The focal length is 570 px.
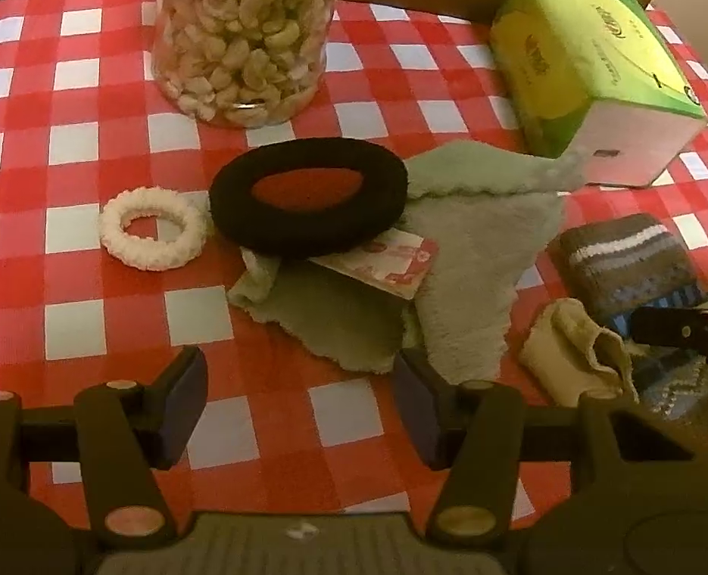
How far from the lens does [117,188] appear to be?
26.3 centimetres

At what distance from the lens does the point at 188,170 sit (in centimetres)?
27.9

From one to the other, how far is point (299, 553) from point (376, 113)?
302mm

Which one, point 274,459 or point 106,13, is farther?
point 106,13

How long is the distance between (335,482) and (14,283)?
168mm

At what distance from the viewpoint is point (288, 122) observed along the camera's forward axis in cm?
31.0

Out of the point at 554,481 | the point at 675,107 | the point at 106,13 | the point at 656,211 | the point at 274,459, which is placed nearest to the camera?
the point at 274,459

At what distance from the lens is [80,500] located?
0.626 ft

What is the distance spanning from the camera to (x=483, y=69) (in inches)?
14.61

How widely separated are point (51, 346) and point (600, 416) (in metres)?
0.21

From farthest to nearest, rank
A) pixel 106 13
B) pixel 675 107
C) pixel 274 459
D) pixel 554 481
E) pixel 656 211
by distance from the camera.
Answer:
1. pixel 656 211
2. pixel 106 13
3. pixel 675 107
4. pixel 554 481
5. pixel 274 459

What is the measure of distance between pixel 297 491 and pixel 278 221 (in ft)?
0.37

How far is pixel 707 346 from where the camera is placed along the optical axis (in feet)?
0.69

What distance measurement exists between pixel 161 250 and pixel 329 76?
6.43 inches

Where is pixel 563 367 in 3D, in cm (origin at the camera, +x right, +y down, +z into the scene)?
(10.0, 3.9, 25.6)

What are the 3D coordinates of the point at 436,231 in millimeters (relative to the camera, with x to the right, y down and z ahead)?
(36, -24, 247)

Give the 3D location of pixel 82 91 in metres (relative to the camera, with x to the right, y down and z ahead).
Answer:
(-0.156, -0.111, 0.285)

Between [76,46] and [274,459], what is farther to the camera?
[76,46]

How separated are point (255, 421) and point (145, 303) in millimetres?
72

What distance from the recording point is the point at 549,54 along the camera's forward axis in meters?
0.30

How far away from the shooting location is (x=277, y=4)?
0.776 feet

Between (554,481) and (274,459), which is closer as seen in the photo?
(274,459)

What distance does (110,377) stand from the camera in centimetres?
22.0
